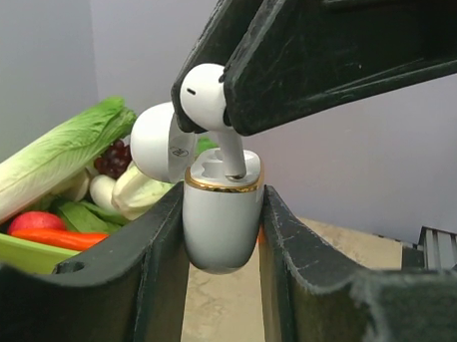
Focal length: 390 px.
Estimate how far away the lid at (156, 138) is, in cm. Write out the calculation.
Actual span ~ 2.1 cm
Endpoints: (139, 116), (184, 174)
Span in the image = sqrt((184 - 139)**2 + (174 - 116)**2) = 73 px
Depth = focal length * actual span / span in the image = 390 * 2.1 / 73 = 11.2 cm
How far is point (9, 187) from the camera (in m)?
0.549
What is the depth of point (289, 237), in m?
0.093
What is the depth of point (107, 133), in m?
0.662
